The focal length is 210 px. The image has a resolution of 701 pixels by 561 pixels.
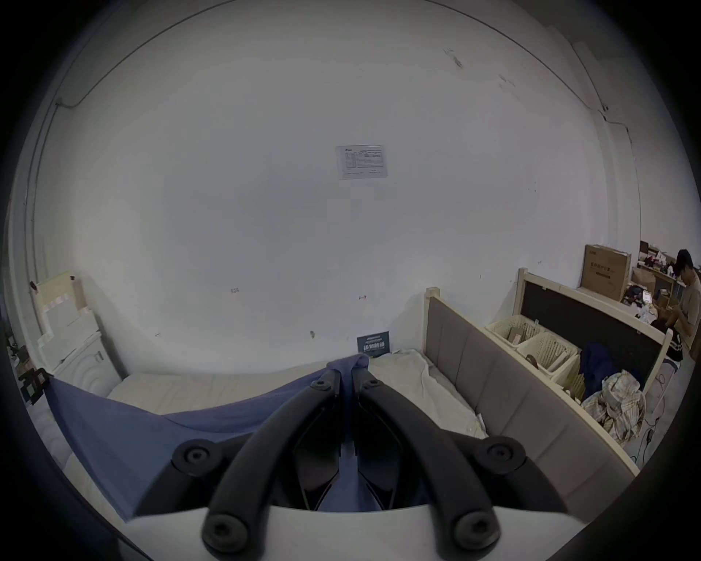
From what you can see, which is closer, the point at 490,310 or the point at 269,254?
the point at 269,254

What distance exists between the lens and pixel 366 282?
3.228 feet

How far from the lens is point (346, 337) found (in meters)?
1.04

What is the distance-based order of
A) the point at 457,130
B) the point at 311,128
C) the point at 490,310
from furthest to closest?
1. the point at 490,310
2. the point at 457,130
3. the point at 311,128

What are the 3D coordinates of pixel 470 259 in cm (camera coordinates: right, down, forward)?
(68.0, -12.4, 105.1)

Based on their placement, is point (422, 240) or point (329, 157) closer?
point (329, 157)

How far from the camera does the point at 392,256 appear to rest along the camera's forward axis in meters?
0.97

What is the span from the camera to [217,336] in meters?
0.93

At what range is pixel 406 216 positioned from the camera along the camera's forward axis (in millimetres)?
930

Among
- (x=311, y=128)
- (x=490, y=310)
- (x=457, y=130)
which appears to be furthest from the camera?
(x=490, y=310)

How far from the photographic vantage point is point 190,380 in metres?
0.87

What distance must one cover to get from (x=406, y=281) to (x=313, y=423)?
3.277ft

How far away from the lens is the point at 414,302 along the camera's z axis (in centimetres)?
105.7

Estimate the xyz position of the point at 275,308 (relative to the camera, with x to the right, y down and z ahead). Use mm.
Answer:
(-357, 129, 944)

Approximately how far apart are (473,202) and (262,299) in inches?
47.57

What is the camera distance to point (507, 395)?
0.42 m

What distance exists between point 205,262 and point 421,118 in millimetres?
1271

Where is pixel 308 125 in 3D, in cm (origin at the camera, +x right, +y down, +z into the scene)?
(-18.8, -68.8, 74.2)

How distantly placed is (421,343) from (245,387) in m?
0.98

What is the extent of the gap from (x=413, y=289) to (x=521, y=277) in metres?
0.88

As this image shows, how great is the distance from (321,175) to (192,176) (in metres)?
0.62

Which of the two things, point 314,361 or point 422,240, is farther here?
point 314,361

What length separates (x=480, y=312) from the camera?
45.89 inches
